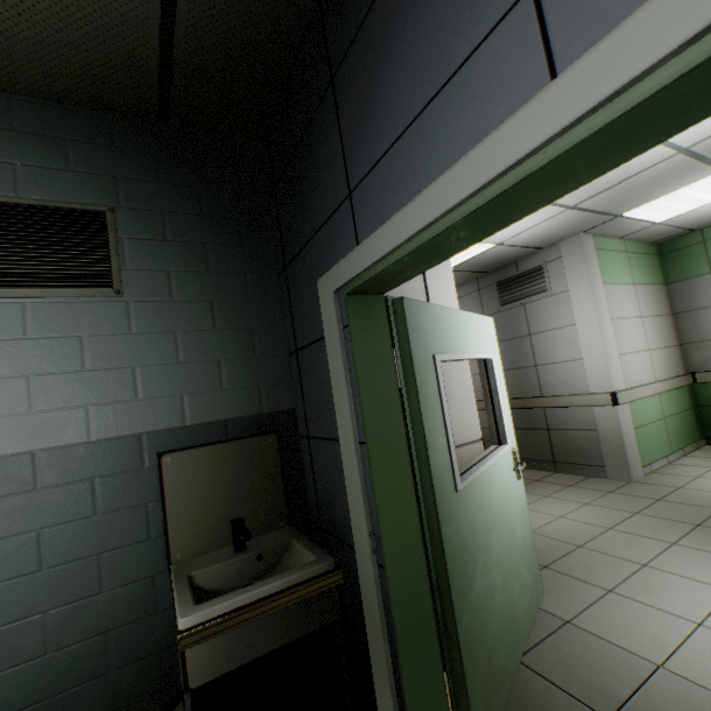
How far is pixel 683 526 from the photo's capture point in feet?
11.1

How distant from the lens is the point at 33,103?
1822 mm

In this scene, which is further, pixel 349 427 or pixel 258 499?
pixel 258 499

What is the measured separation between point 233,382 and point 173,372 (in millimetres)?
307

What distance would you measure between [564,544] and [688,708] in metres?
1.71

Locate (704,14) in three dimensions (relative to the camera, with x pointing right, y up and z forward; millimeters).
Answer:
(496, 484, 524)

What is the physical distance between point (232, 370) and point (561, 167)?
177 centimetres

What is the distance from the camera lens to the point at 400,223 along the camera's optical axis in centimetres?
117

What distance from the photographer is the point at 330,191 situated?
63.0 inches

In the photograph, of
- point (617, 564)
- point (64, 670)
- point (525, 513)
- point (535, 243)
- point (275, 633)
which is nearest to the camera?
point (275, 633)

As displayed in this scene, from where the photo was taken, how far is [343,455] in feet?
5.45

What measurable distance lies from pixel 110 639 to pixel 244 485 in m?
0.82

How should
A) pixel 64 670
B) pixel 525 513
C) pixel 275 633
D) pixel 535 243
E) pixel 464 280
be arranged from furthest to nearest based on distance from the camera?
pixel 464 280
pixel 535 243
pixel 525 513
pixel 64 670
pixel 275 633

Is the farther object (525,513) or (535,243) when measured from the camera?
(535,243)

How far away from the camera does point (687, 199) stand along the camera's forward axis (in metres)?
4.37

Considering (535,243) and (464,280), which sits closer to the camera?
(535,243)

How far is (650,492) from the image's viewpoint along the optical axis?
4.27 meters

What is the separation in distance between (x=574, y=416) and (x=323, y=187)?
5123 millimetres

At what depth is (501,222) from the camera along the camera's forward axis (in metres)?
1.04

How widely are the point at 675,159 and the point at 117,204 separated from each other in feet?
14.7

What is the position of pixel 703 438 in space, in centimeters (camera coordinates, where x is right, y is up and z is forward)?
(546, -131, 582)

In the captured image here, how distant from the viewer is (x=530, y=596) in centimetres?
244

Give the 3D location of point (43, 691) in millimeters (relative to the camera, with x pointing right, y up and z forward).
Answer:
(-1270, -1370, 1532)
